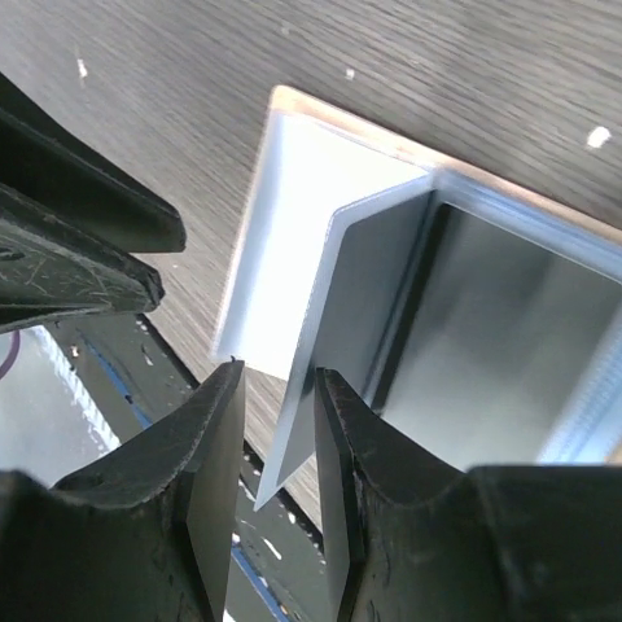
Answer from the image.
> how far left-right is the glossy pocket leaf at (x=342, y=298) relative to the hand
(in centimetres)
right: 1.8 cm
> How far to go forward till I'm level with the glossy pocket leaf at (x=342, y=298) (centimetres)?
roughly 1.5 cm
